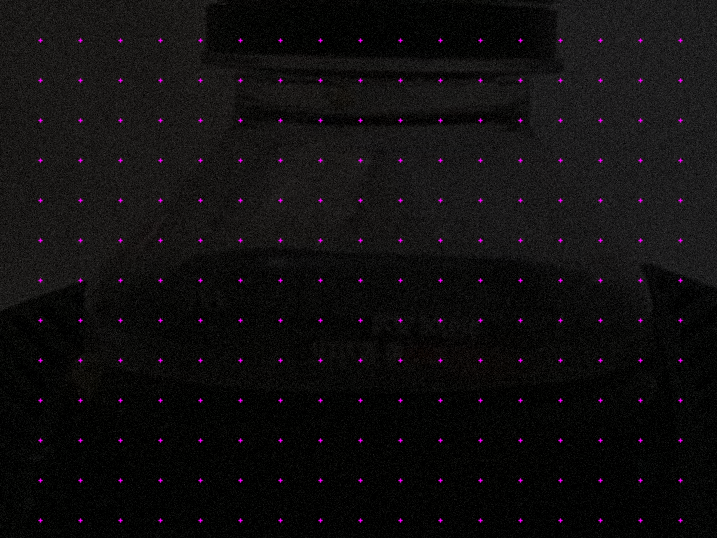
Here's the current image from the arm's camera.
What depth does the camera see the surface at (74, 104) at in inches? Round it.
20 in, roughly.
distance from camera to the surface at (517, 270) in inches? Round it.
I'd say 4 in.
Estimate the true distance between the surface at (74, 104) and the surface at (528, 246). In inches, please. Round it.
approx 17 in
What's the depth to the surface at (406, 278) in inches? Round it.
Looks like 4 in.
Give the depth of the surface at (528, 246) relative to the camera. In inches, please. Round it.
That's 4 in.
